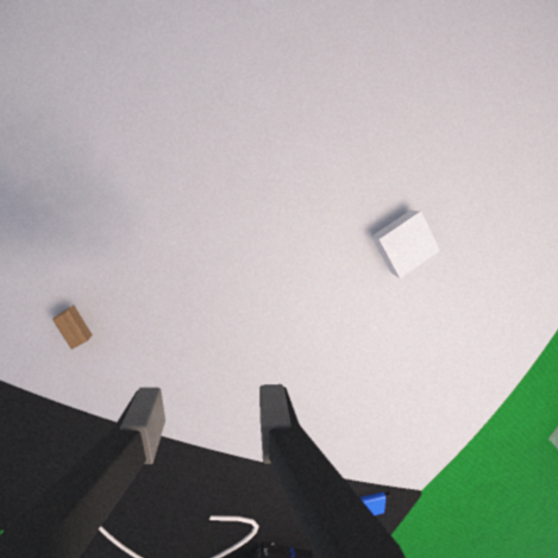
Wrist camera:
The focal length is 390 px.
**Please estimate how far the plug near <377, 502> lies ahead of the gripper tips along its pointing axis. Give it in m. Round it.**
0.17

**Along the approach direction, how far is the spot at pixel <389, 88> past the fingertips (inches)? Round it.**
7

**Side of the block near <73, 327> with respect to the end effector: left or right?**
left

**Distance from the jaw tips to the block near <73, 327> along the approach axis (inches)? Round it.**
6

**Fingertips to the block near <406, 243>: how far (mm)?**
226

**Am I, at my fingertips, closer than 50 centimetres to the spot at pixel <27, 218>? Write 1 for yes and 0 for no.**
1

